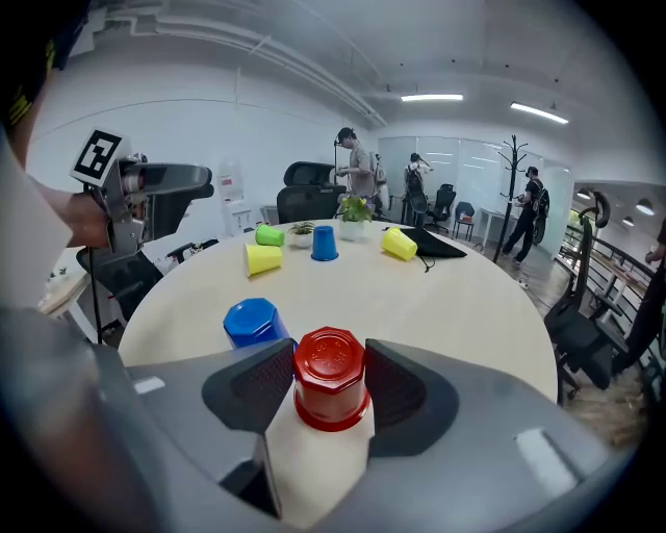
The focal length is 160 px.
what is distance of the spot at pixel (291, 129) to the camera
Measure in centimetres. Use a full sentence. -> The spot at pixel (291, 129) is at a depth of 199.7 centimetres.
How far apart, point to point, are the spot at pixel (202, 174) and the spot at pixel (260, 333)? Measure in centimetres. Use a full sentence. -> The direct distance between the spot at pixel (202, 174) and the spot at pixel (260, 333) works out to 18.4 centimetres.
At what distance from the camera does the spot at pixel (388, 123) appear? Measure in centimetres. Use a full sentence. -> Measured from the camera, the spot at pixel (388, 123) is 330.2 centimetres away.
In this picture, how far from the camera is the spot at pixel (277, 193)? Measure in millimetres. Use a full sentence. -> The spot at pixel (277, 193) lies at roughly 2165 millimetres from the camera.
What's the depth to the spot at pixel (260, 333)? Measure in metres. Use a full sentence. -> The camera is separated from the spot at pixel (260, 333) by 0.121 metres.
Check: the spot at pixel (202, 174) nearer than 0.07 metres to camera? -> Nope
